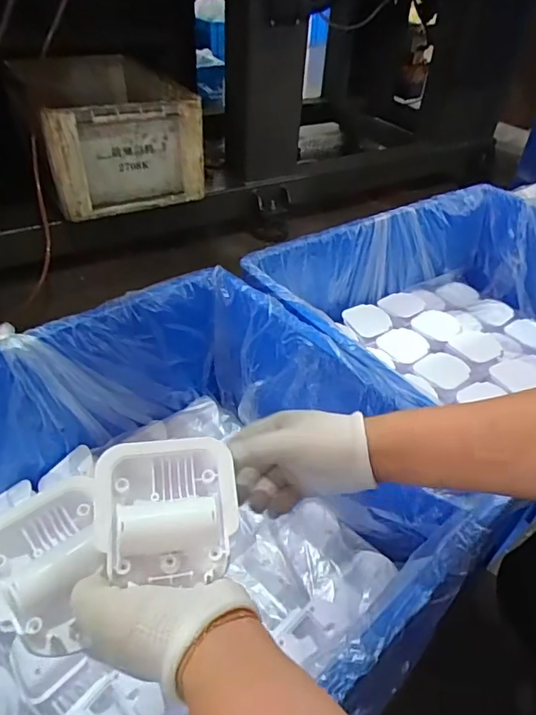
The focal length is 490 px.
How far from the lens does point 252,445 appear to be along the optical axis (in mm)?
382

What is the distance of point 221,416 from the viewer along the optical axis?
821 mm

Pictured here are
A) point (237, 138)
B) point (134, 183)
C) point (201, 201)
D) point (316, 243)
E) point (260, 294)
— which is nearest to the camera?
point (260, 294)

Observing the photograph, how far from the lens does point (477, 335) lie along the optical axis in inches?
39.50

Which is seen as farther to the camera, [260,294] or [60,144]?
[60,144]

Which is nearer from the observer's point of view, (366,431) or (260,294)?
(366,431)

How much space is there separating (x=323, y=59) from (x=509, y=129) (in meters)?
1.034

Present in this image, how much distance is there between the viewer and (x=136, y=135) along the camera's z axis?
3.737 ft

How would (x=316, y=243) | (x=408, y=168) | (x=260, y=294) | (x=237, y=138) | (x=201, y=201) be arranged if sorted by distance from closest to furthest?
(x=260, y=294)
(x=316, y=243)
(x=201, y=201)
(x=408, y=168)
(x=237, y=138)

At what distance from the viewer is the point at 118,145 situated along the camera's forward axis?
1.136 m

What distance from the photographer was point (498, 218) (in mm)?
1108

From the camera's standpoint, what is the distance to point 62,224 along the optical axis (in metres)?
1.182

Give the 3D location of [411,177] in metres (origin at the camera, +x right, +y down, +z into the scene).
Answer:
(0.559, -0.703, 1.897)

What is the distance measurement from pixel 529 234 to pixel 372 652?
38.33 inches

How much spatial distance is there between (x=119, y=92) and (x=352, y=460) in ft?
5.020

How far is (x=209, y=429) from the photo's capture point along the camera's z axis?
800mm

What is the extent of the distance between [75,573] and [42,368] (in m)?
0.383

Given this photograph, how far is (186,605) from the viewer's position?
0.289 metres

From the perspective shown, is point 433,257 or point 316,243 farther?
point 433,257

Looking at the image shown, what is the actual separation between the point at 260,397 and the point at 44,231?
788mm

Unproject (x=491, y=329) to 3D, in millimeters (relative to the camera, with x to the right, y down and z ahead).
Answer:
(485, -62, 1056)

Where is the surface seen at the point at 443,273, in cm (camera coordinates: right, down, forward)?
(41.7, -19.9, 115.2)

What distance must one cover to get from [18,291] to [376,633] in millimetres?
1186
